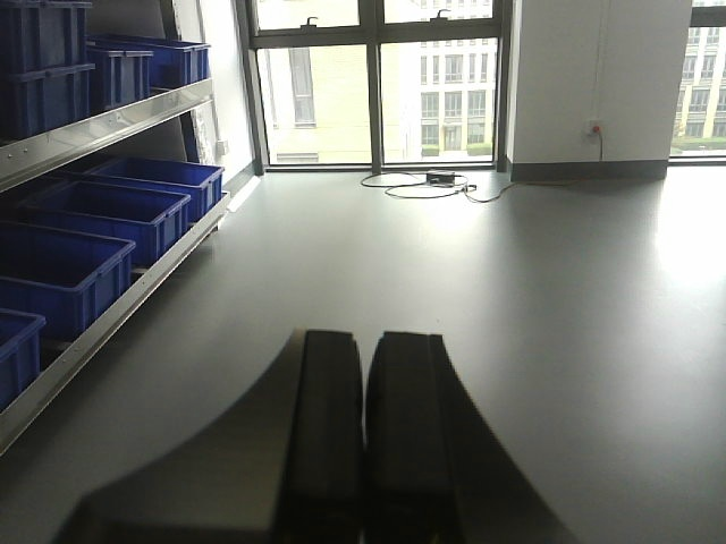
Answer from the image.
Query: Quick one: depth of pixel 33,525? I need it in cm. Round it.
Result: 120 cm
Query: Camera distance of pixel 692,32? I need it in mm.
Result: 3239 mm
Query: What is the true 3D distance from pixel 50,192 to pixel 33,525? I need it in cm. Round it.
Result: 128 cm
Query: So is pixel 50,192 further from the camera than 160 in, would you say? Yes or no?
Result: no
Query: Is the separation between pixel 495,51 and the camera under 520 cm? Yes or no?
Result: yes
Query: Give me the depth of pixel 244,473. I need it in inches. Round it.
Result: 3 in
